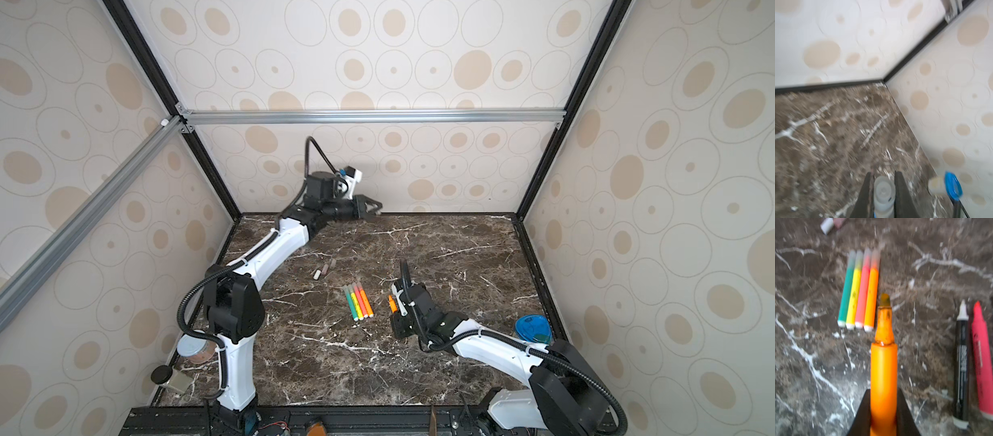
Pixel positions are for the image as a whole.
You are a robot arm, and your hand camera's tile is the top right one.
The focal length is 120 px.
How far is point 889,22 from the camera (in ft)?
1.23

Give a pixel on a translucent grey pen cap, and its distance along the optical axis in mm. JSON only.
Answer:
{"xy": [884, 189], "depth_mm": 73}

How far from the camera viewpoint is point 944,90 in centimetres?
60.1

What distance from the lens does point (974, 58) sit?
0.51 m

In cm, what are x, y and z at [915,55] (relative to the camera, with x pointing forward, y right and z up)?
(63.2, 16.2, 25.6)

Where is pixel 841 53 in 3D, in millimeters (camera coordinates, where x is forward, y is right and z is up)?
(381, -132, 162)

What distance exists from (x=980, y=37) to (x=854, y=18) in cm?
49.6

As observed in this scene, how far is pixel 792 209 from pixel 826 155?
0.12 meters

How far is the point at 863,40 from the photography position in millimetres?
384

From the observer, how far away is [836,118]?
0.40 metres

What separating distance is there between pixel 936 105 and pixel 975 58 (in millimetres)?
249

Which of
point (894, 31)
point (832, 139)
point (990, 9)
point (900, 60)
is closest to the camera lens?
point (832, 139)

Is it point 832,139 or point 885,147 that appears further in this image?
point 885,147

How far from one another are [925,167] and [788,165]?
55.2 centimetres

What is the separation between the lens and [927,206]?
493 mm

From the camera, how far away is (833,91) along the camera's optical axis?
17.19 inches

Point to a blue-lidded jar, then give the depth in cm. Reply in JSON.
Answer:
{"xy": [953, 186], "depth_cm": 48.1}

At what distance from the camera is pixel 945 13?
0.50m
